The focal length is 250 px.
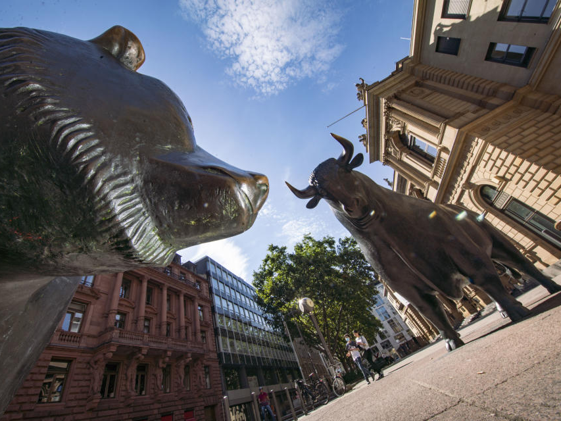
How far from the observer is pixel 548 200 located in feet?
28.7

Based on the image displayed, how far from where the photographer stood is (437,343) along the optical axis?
20.8 feet

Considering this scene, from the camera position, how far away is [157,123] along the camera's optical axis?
2.47 ft

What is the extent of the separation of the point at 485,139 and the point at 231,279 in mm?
36364

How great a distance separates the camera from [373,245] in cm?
325

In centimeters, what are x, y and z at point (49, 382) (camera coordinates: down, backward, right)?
(835, -1182, -1123)

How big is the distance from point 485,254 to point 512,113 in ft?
36.7

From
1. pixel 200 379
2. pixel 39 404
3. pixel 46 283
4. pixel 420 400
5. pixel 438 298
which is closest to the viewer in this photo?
pixel 46 283

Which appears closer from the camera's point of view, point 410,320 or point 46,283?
point 46,283

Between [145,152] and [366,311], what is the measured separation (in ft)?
72.5

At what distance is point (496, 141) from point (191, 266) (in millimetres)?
28789

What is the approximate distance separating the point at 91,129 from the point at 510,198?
14265 millimetres

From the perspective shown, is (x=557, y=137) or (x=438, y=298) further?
(x=557, y=137)

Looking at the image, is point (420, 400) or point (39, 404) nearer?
point (420, 400)

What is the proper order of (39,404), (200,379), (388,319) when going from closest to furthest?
1. (39,404)
2. (200,379)
3. (388,319)

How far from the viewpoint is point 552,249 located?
33.8 feet

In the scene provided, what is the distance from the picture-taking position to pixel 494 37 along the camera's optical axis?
1065 centimetres

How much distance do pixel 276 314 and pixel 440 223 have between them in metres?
20.4

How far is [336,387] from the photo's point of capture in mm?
9031

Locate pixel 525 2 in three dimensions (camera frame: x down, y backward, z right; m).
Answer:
(-7.47, -9.48, 8.78)

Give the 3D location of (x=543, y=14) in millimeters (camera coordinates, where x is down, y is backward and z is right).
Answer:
(-6845, -9204, 9139)

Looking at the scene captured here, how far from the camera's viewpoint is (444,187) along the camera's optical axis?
1306cm

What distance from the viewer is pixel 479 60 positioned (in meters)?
11.7
